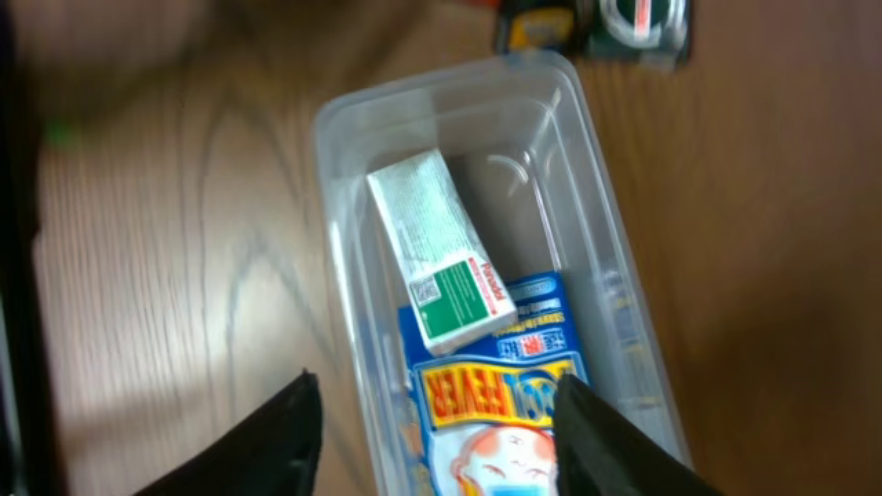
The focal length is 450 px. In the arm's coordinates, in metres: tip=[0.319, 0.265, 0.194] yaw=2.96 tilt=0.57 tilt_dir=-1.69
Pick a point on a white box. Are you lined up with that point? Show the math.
White box: pixel (430, 234)
Where the gripper would land: (449, 349)
Error right in the image ≈ -0.011 m
Error up in the image ≈ 0.064 m
Image right, in the arm's axes = (cos(yaw), sin(yaw)) = (cos(2.96), sin(2.96)) = (-0.984, 0.181)
Image up, in the arm's axes = (-sin(yaw), cos(yaw)) = (-0.181, -0.984)
Move = error right × image right + error up × image up = -0.011 × (-0.984, 0.181) + 0.064 × (-0.181, -0.984) = (-0.001, -0.065) m
New position = tip + move = (0.319, 0.265) + (-0.001, -0.065) = (0.318, 0.200) m
Length of the move = √((-0.001)² + (-0.065)²) = 0.065 m
Lined up (within 0.02 m)? 0.065 ≥ 0.02, so no
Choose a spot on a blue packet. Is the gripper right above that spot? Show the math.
Blue packet: pixel (503, 401)
Where the gripper would land: (449, 349)
Error right in the image ≈ 0.031 m
Error up in the image ≈ -0.031 m
Image right, in the arm's axes = (cos(yaw), sin(yaw)) = (cos(2.96), sin(2.96)) = (-0.984, 0.181)
Image up, in the arm's axes = (-sin(yaw), cos(yaw)) = (-0.181, -0.984)
Move = error right × image right + error up × image up = 0.031 × (-0.984, 0.181) + (-0.031) × (-0.181, -0.984) = (-0.025, 0.036) m
New position = tip + move = (0.319, 0.265) + (-0.025, 0.036) = (0.294, 0.301) m
Length of the move = √((-0.025)² + 0.036²) = 0.044 m
Lined up (within 0.02 m)? 0.044 ≥ 0.02, so no
